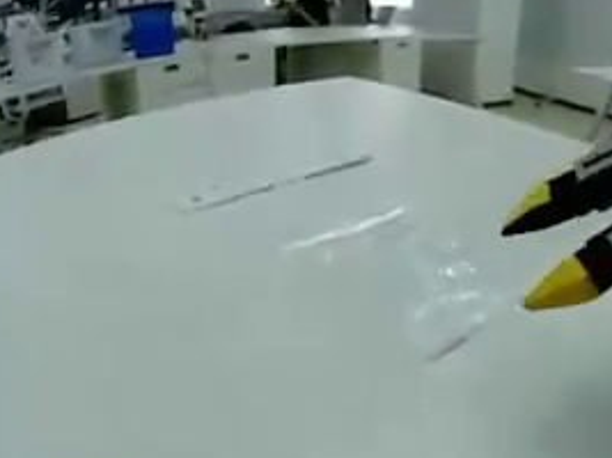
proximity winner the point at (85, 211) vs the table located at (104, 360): The table located at (104, 360)
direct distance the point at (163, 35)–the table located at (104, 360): 92 inches
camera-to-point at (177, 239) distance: 21 inches
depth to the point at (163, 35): 92 inches
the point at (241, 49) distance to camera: 101 inches
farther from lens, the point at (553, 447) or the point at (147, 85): The point at (147, 85)
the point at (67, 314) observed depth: 16 inches
